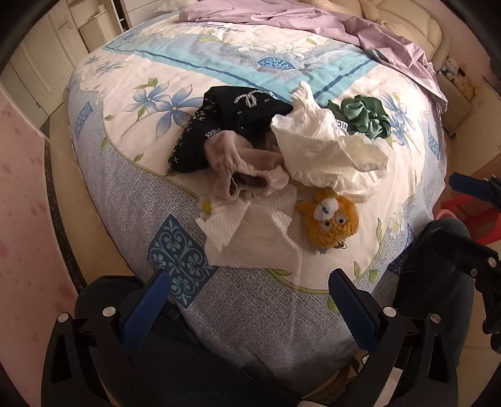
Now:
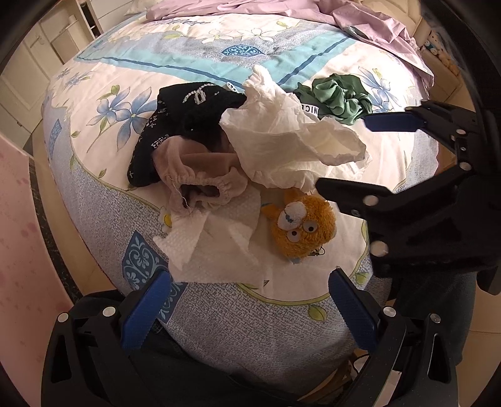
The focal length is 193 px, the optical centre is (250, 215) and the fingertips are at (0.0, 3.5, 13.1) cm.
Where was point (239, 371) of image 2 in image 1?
[251, 362]
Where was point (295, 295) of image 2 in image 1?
[318, 284]
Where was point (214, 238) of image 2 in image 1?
[252, 226]
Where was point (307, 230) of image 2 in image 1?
[338, 222]
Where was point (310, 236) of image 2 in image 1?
[340, 227]
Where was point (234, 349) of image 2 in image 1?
[254, 336]
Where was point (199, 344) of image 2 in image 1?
[217, 332]
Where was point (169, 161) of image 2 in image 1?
[225, 150]
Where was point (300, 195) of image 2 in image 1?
[330, 194]
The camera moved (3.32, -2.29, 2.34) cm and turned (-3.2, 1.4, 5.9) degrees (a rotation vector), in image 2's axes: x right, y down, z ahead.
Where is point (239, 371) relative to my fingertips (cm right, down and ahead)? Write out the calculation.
In image 1: (251, 362)
Lens distortion: too large to triangulate
Depth by eye ≈ 21.1 cm
Right of the camera ≈ -1.6 cm
Down from the camera ≈ 22.4 cm
Offset = (right, down, depth) − fingertips = (-1.6, 22.4, 21.1) − (0.0, 3.5, 13.1) = (-1.6, 18.9, 8.0) cm
Between the fingers? no
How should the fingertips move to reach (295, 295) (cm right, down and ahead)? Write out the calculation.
In image 1: (318, 284)
Lens distortion: small
With the camera's turn undone = (318, 284) rotated by (3.2, -1.4, -5.9) degrees = (318, 265)
Shift in y = 265 − 295 = -30 px
Pixels from centre = 265 − 215 = 50 px
Depth = (focal length × move down − pixels from centre × move ahead) / shift = (193 × (-2.29) − 50 × 2.34) / (-30) = (-441.97 − 117) / (-30) = -558.97 / (-30) = 18.6 cm
Right of the camera ≈ 4.7 cm
Down from the camera ≈ 8.3 cm
Offset = (right, down, depth) − fingertips = (4.7, 8.3, 18.6) − (0.0, 3.5, 13.1) = (4.7, 4.8, 5.5) cm
Between the fingers? no
